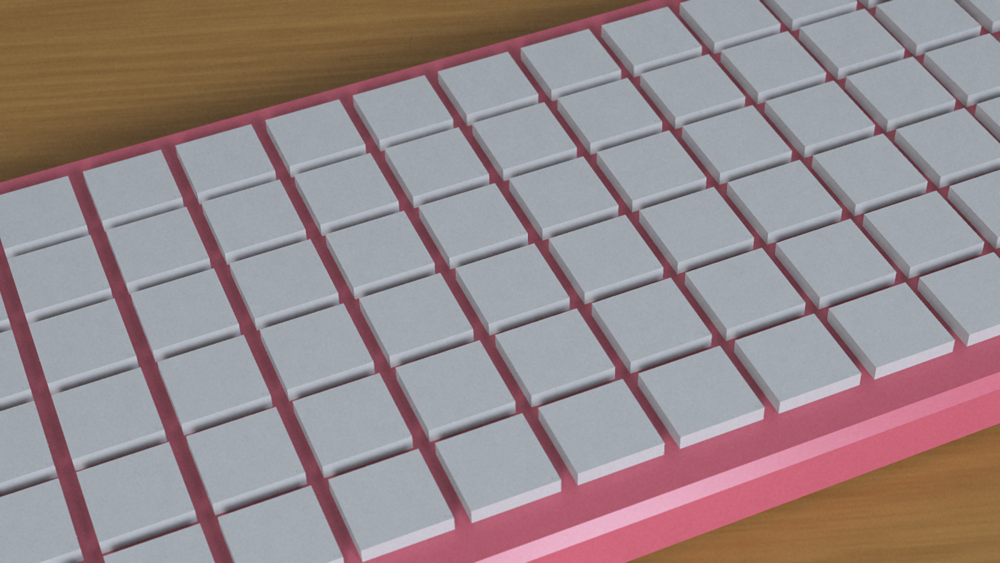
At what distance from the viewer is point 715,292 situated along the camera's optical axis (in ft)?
1.039

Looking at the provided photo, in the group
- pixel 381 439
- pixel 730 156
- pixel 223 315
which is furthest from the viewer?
pixel 730 156

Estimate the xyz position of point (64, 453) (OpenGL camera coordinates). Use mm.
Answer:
(-74, -29, -298)

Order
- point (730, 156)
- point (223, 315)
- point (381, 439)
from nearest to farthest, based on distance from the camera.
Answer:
point (381, 439) → point (223, 315) → point (730, 156)

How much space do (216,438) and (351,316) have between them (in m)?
0.038

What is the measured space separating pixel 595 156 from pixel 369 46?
78 mm

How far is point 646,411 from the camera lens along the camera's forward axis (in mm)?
301

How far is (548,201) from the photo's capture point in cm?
33.6

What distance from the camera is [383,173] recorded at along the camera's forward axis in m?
0.348

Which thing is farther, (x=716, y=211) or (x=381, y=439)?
(x=716, y=211)

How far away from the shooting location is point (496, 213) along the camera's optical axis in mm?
334

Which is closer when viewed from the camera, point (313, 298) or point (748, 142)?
point (313, 298)

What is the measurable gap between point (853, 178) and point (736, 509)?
7.8 cm

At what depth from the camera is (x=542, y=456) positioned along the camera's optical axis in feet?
0.952

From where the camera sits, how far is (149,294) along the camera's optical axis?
0.321 metres

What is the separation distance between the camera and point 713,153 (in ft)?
1.130

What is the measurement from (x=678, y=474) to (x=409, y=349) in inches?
2.10

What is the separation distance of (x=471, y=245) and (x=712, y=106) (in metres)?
0.063

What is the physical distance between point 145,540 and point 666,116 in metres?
0.140

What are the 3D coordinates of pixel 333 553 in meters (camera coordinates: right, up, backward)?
(-0.026, -0.043, -0.277)

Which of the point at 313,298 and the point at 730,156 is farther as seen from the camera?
the point at 730,156

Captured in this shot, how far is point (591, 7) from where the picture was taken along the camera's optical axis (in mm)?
410

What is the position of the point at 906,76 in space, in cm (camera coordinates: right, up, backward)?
(8.4, 4.2, -36.0)
